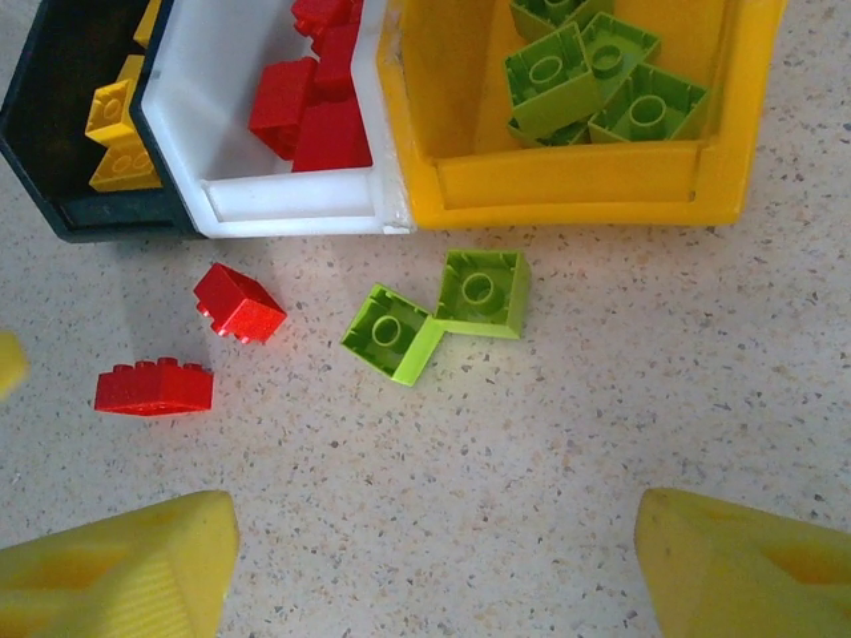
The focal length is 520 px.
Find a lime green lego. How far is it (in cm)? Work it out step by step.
Position in the image: (483, 299)
Edges: (442, 287), (527, 296)
Apparent size = sqrt((527 - 442)**2 + (296 - 287)**2) = 85 px
Real size ~ 3.4 cm
Distance = focal length * real size / apparent size = 520 * 3.4 / 85 = 20.8 cm
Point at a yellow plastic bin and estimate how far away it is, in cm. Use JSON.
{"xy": [471, 176], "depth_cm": 19.6}
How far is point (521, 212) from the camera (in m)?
0.196
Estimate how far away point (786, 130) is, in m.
0.198
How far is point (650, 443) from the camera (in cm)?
18.8
